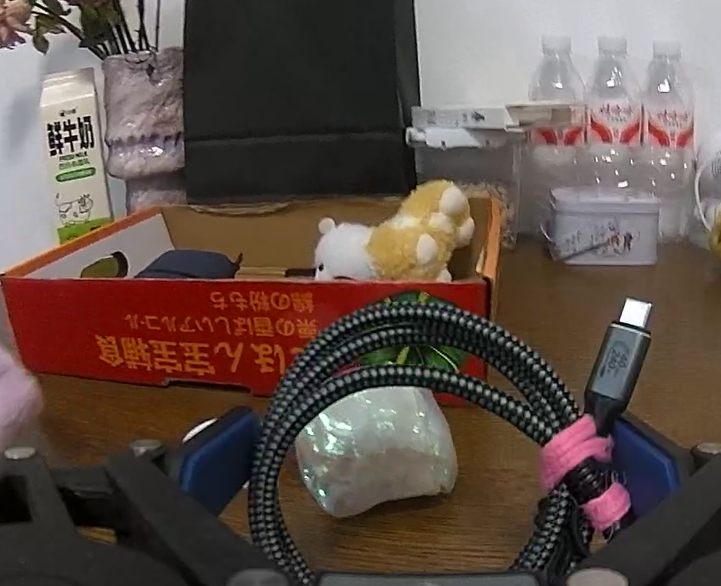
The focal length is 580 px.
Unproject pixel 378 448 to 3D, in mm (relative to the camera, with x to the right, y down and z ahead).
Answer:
(6, 56, 205)

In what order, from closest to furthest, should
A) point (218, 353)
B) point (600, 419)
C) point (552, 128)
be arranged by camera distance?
point (600, 419) → point (218, 353) → point (552, 128)

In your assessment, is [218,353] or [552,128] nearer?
[218,353]

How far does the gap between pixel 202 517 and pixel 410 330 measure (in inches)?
2.95

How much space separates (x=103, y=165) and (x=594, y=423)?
662 millimetres

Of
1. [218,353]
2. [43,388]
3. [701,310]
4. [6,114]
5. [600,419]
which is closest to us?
[600,419]

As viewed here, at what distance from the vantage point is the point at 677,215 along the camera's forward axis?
0.56 meters

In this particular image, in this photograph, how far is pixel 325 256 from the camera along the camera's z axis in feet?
1.53

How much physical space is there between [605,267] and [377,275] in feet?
0.76

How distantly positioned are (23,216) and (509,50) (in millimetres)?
811

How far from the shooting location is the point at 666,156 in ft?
1.76

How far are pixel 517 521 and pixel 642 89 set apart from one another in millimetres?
526

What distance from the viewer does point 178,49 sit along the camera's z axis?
610 millimetres

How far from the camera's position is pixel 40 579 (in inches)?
2.09

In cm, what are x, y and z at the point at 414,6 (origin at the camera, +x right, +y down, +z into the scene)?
(5.4, -32.1, 59.2)

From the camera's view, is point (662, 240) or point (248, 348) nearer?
point (248, 348)

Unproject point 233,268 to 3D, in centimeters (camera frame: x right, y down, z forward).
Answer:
(-10.4, -1.9, 46.7)

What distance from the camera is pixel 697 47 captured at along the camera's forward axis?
0.53 metres

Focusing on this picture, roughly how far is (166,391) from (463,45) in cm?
49.5

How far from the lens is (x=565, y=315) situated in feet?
1.34

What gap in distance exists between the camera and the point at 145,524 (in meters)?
0.07

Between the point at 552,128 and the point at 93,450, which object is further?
the point at 552,128

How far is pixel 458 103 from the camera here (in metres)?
0.63
